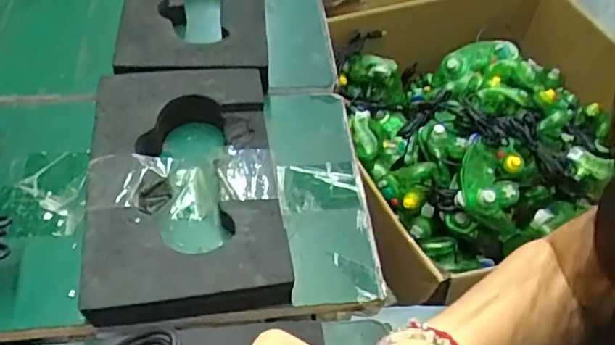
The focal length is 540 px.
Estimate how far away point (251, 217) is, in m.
0.364
